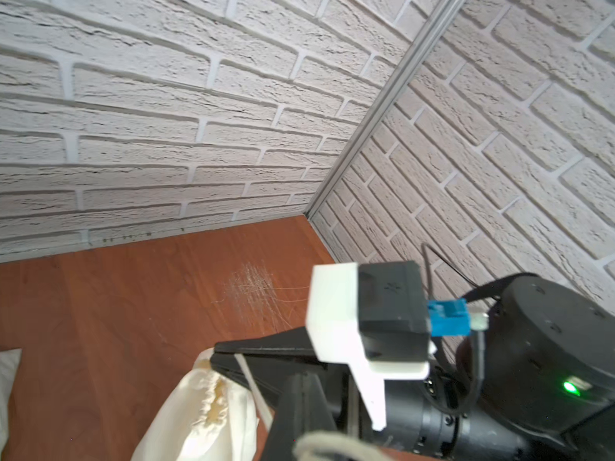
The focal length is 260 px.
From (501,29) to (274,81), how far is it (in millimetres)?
429

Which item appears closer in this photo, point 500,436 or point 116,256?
point 500,436

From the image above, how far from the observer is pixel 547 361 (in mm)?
121

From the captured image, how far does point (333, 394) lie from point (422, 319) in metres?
0.088

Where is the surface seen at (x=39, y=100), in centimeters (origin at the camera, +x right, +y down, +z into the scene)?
(-32.0, -14.6, 30.7)

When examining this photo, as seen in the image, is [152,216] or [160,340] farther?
[152,216]

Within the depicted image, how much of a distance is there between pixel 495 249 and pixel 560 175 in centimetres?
15.7

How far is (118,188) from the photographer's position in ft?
1.458

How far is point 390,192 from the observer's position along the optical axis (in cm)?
68.2

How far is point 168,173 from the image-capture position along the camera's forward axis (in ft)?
1.581

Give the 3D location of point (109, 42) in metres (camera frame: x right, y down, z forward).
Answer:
(-0.233, -0.207, 0.305)

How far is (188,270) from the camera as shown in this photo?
536mm

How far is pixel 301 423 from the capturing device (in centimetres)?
6.9

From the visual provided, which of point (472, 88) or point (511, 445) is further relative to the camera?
point (472, 88)

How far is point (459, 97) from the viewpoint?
1.805 ft

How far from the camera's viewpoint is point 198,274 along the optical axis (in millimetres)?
540

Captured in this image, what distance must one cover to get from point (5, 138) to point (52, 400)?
0.320 meters

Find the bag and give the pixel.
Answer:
(212, 394)
